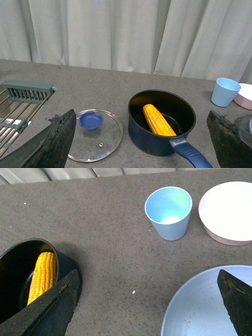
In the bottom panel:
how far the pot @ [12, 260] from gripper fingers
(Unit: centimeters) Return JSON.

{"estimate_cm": 36.4}

